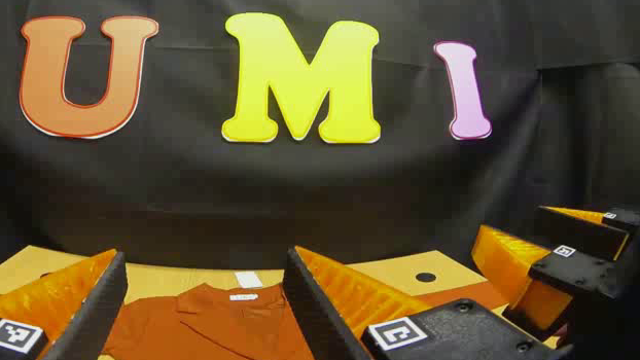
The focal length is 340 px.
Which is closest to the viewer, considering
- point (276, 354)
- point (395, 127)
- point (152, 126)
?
point (276, 354)

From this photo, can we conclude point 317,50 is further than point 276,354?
Yes

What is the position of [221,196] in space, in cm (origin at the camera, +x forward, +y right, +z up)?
(64.7, -19.6, -4.2)

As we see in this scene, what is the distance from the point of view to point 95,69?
50.5 centimetres

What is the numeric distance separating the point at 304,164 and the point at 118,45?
18.81 inches

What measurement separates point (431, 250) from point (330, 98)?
1.828ft

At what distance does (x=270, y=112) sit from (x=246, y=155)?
0.111 metres

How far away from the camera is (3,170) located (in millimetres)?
471

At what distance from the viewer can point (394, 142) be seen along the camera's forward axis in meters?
0.747

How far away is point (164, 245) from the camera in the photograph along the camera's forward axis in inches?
25.21

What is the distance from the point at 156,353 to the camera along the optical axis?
0.387 m

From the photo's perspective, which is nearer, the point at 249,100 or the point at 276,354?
the point at 276,354

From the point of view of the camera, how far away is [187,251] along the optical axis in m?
0.660

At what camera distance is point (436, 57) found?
76.0 centimetres

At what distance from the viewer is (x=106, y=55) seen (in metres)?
0.506

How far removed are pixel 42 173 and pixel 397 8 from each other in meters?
0.937

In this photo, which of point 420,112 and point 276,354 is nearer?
point 276,354

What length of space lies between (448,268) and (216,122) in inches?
28.78

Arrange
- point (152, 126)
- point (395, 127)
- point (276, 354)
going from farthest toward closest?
point (395, 127), point (152, 126), point (276, 354)

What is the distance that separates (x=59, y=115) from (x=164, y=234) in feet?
1.195

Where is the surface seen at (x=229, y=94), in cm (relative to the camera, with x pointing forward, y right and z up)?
(61.2, -17.5, 19.3)

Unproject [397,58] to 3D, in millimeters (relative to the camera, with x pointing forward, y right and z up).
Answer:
(723, 201, 309)

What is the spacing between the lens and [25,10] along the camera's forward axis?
1.332ft
